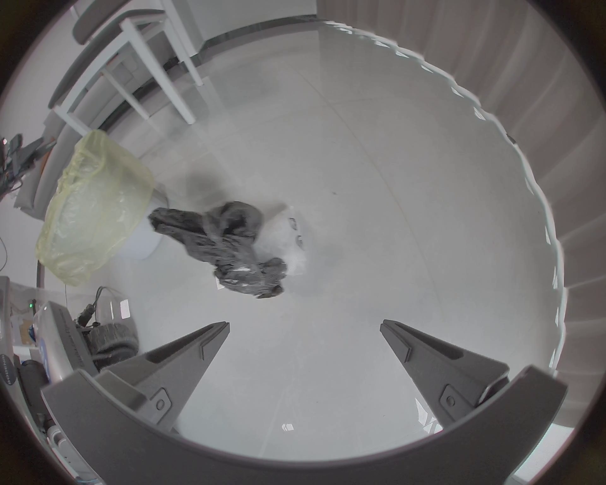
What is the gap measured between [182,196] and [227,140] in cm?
18.0

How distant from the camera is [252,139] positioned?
1.142ft

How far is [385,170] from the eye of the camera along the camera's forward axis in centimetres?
29.5

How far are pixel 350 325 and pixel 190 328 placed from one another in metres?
0.293

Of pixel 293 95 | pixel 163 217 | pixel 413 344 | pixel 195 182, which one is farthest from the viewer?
pixel 293 95

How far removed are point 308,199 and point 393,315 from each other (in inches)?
9.79

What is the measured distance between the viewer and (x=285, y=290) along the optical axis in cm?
26.0

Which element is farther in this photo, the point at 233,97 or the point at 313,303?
the point at 233,97

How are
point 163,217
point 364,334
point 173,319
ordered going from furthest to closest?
point 173,319 > point 364,334 > point 163,217

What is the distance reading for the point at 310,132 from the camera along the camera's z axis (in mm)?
336

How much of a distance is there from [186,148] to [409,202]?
1.923ft

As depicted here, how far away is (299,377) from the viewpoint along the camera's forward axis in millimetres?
222

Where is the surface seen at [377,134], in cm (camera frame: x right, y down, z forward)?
(17.7, -25.4, 32.0)

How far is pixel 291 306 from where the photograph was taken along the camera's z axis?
0.828ft

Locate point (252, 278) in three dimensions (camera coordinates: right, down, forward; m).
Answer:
(-0.054, 0.038, 0.170)

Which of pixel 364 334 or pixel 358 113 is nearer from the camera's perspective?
pixel 364 334

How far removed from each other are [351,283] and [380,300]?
0.056 metres

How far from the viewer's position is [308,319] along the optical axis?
0.245 meters

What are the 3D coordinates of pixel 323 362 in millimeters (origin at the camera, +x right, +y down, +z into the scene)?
(34, 191, 226)

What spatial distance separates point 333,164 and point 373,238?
16.7 centimetres

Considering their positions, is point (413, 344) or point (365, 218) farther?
point (365, 218)

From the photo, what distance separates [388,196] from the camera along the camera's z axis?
28.1 centimetres

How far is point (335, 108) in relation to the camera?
1.157 ft
